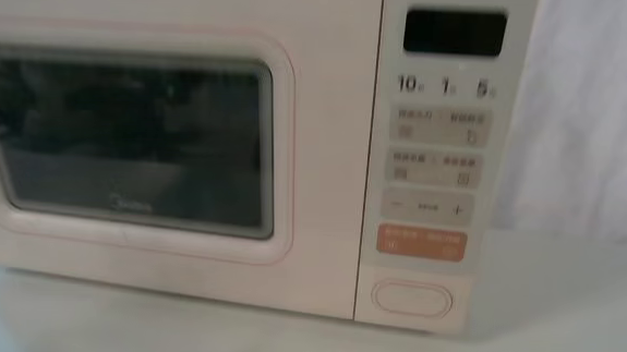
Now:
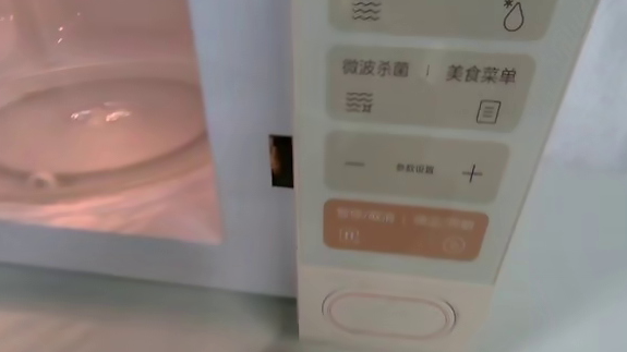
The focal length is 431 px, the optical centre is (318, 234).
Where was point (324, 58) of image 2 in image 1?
[385, 152]
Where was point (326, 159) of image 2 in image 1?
[382, 201]
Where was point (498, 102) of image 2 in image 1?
[468, 175]
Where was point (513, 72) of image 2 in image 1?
[473, 161]
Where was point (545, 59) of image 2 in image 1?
[488, 156]
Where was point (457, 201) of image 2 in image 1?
[450, 225]
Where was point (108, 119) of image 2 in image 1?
hidden
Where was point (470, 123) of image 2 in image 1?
[455, 184]
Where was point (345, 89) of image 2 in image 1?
[394, 166]
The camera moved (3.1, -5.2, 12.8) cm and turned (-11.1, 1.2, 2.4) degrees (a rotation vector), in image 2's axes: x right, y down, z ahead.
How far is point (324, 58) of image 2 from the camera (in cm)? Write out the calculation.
Same point in image 1: (385, 152)
Lens distortion: small
With the camera's turn undone = (385, 152) rotated by (11.1, -1.2, -2.4) degrees = (374, 59)
Shift in x = 374 − 324 = 50 px
Pixels from centre = 374 − 318 = 56 px
Depth = (focal length × move right − pixels from centre × move ahead) / shift = (431 × 3.1 − 56 × 12.8) / 50 = (1336.1 − 716.8) / 50 = 619.3 / 50 = 12.4 cm
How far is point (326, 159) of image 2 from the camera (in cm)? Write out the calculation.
Same point in image 1: (382, 201)
Lens distortion: small
With the camera's turn undone = (382, 201) rotated by (11.1, -1.2, -2.4) degrees = (372, 112)
Shift in y = 112 − 159 = -47 px
Pixels from centre = 112 − 234 = -122 px
Depth = (focal length × move down − pixels from centre × move ahead) / shift = (431 × (-5.2) − (-122) × 12.8) / (-47) = (-2241.2 − (-1561.6)) / (-47) = -679.6 / (-47) = 14.5 cm
